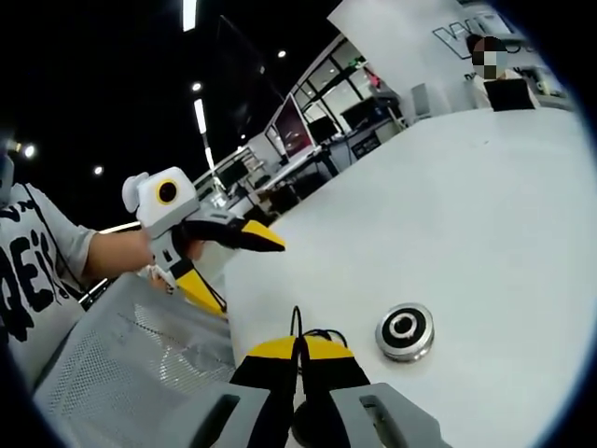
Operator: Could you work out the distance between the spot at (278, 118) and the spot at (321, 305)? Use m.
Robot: about 0.86 meters
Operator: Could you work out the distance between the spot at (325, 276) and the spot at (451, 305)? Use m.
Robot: about 0.15 meters
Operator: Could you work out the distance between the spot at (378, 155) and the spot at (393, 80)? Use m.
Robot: about 2.04 meters
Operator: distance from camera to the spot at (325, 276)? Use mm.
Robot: about 238 millimeters
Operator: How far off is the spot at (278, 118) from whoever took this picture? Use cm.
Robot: about 78 centimeters
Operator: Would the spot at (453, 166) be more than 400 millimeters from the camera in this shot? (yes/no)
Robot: no
